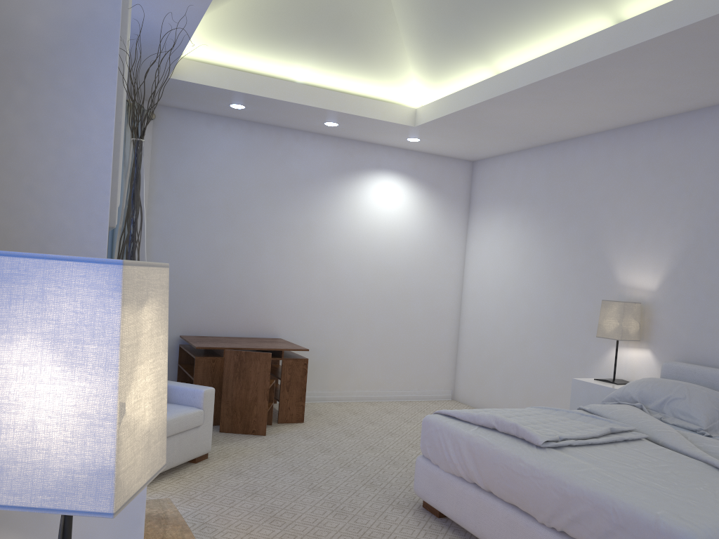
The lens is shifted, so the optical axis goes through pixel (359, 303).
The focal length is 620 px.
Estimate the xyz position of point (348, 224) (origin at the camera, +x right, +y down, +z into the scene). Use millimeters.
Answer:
(-103, -748, 5913)

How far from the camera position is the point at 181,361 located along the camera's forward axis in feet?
17.4

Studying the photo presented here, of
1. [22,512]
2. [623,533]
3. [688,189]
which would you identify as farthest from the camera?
[688,189]

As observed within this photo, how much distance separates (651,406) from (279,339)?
3.10 metres

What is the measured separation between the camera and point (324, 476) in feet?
12.3

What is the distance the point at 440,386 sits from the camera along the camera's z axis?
21.3 ft

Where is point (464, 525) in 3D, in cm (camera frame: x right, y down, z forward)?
(49, 104, 292)

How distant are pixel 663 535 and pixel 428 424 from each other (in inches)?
56.1

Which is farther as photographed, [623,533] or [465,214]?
[465,214]

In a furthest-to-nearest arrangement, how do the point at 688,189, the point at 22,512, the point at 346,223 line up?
the point at 346,223, the point at 688,189, the point at 22,512

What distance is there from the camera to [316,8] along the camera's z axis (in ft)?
14.2

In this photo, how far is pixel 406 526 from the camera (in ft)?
10.1

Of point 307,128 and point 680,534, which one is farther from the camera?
point 307,128

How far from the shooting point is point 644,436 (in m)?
2.96

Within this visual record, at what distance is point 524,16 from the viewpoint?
12.4ft

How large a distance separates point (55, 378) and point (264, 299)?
488cm

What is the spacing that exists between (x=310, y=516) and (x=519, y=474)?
43.5 inches

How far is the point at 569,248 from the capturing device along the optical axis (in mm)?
5157

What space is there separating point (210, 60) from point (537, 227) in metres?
3.05

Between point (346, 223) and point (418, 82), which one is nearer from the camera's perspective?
point (418, 82)

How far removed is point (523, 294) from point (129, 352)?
5.17 metres

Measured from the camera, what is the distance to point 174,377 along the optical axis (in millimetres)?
5326

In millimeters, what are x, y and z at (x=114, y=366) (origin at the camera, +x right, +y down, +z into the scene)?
(-301, 78, 765)
